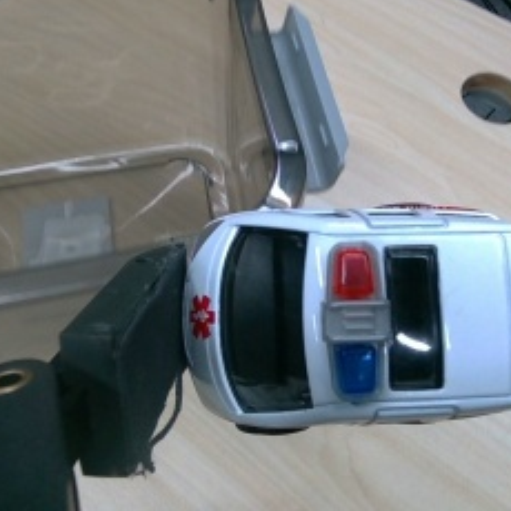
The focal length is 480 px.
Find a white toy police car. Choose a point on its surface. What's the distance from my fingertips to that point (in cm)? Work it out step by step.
Where the fingertips would meet: pixel (339, 272), depth ≈ 11.2 cm
White toy police car: pixel (363, 307), depth ≈ 7.3 cm
Ahead = object depth − fingertip depth = 7.3 − 11.2 = -3.9 cm
Right of the fingertips ≈ 0.1 cm
Down from the fingertips ≈ 0.3 cm
Total distance = √(ahead² + right² + down²) = √((-3.9)² + 0.1² + 0.3²) = 3.9 cm
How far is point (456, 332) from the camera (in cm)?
7.5
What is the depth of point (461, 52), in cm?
37.3
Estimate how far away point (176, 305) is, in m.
0.086
